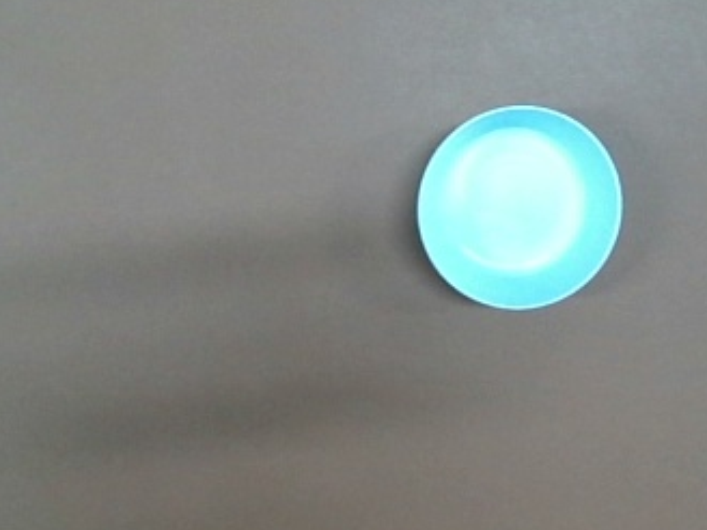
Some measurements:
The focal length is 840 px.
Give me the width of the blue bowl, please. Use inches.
4.8 inches

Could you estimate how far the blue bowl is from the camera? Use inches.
20.6 inches

